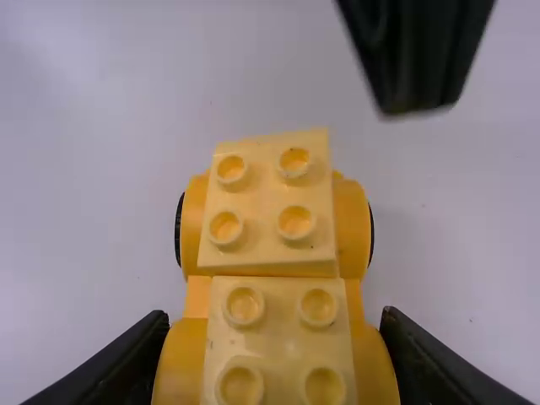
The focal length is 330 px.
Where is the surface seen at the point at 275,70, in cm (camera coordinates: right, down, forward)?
(0.2, -7.5, 18.1)

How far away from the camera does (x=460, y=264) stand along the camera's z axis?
124mm

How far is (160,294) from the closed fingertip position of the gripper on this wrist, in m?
0.046

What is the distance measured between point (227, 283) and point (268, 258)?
0.037 feet

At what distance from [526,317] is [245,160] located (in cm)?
11.2

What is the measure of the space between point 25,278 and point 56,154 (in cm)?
5.9

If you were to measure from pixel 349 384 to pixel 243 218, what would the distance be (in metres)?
0.041

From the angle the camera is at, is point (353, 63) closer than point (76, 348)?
No

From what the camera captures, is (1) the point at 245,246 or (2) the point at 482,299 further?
(2) the point at 482,299

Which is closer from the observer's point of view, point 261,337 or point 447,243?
point 261,337

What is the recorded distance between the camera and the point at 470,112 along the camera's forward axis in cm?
16.5

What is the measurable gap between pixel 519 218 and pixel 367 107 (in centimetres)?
8.3

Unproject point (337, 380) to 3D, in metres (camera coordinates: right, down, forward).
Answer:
(0.013, 0.034, 0.065)

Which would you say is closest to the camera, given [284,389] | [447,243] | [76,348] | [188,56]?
[284,389]

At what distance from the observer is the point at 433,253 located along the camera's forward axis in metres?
0.126

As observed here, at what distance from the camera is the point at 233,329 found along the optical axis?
0.235ft

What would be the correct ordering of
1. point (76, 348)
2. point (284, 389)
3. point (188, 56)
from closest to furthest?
point (284, 389)
point (76, 348)
point (188, 56)

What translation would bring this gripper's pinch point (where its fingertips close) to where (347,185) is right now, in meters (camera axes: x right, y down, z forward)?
(0.021, -0.041, 0.000)

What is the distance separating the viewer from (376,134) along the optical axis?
0.515 feet

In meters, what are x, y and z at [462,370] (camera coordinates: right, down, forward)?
(0.035, 0.030, 0.060)

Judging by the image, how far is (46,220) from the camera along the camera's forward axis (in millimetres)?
132

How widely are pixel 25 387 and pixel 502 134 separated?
0.216 meters

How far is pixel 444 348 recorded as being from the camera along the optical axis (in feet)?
0.224

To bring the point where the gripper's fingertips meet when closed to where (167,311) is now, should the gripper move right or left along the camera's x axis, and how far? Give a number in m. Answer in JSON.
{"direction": "left", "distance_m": 0.037}

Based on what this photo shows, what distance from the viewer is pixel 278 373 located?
0.219 ft

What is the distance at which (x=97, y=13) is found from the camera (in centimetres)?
21.0

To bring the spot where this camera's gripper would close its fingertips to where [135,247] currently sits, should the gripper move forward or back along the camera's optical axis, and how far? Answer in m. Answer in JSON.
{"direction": "forward", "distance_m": 0.031}
